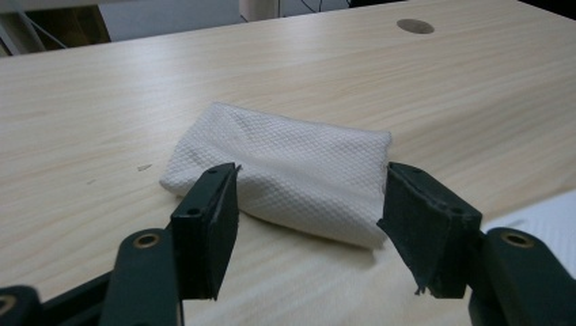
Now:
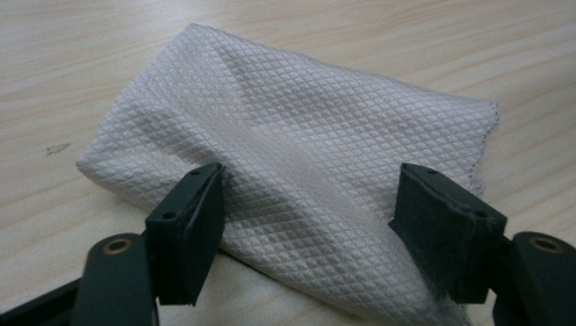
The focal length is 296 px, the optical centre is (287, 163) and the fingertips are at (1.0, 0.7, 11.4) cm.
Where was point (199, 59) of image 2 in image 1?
[220, 120]
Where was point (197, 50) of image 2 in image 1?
[219, 116]
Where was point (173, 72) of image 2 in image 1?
[206, 128]
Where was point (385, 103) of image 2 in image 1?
[330, 137]
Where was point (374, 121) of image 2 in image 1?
[325, 147]
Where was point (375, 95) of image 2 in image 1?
[324, 134]
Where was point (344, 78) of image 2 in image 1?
[305, 126]
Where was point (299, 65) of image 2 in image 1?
[279, 121]
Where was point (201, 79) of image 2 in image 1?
[223, 131]
